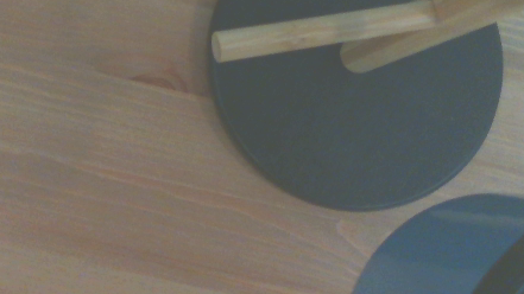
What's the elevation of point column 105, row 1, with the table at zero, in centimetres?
0.0 centimetres.
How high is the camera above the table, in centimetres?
37.3 centimetres.
